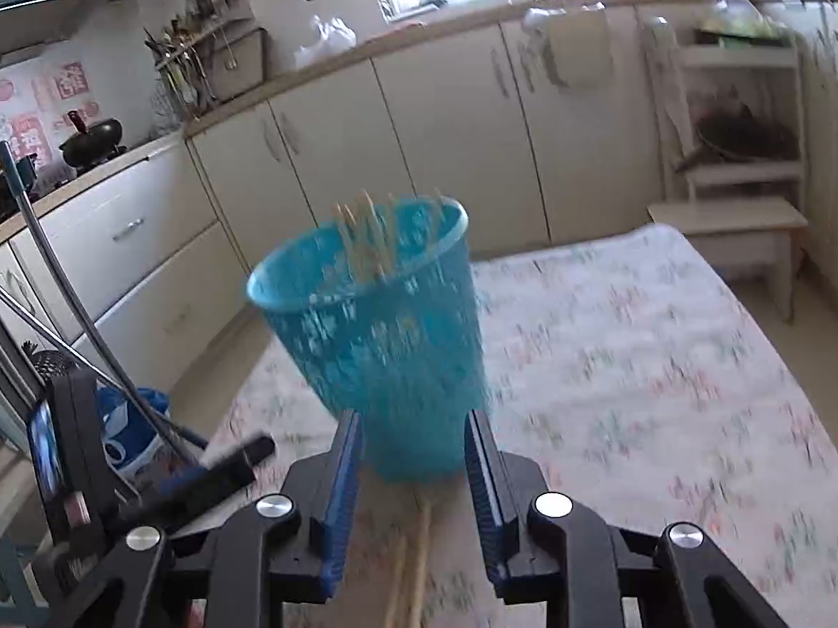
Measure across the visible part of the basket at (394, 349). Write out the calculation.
Real span ≈ 10.8 cm
Edges: (289, 353), (479, 331)
Span in the image = √((479 − 289)² + (353 − 331)²) = 191 px
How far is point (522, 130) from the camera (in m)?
1.104
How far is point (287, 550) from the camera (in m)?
0.072
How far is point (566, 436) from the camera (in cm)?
28.1
